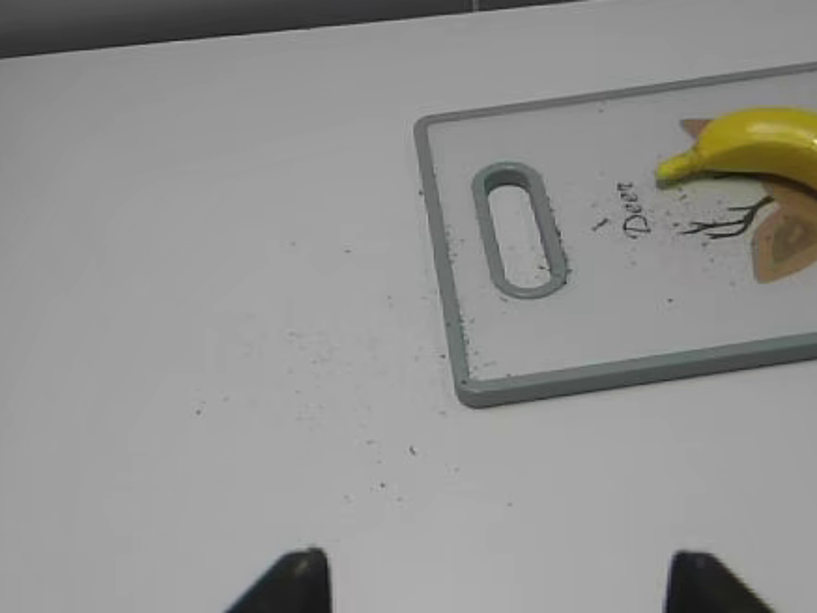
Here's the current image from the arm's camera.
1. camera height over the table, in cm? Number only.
33.8
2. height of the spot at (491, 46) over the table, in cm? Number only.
0.0
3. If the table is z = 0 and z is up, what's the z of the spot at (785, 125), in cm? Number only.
3.7
